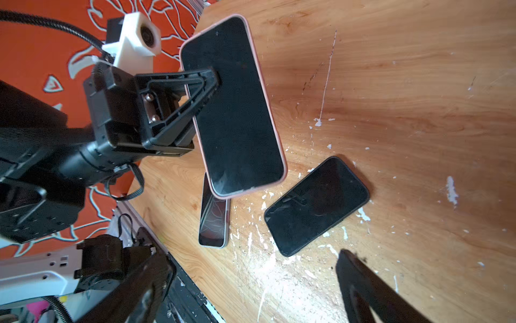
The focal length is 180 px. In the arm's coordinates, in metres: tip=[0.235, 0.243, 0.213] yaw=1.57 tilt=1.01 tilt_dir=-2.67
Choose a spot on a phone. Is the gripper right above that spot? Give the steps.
Phone: at (234, 111)
Where the gripper would land: (335, 244)
Gap right in the image ≈ -0.030 m
Gap up in the image ≈ 0.108 m
Image right, in the arm's axes = (cos(yaw), sin(yaw)) = (cos(1.57), sin(1.57)) = (0.001, 1.000)
Image up, in the arm's axes = (-sin(yaw), cos(yaw)) = (-1.000, 0.001)
Move = gap right · image right + gap up · image up = -0.030 · (0.001, 1.000) + 0.108 · (-1.000, 0.001) = (-0.108, -0.030) m
Goal = tip + move = (0.235, 0.243) + (-0.108, -0.030) = (0.127, 0.213) m
Distance to move = √((-0.108)² + (-0.030)²) = 0.112 m
Lined up (within 0.02 m)? 0.112 ≥ 0.02, so no
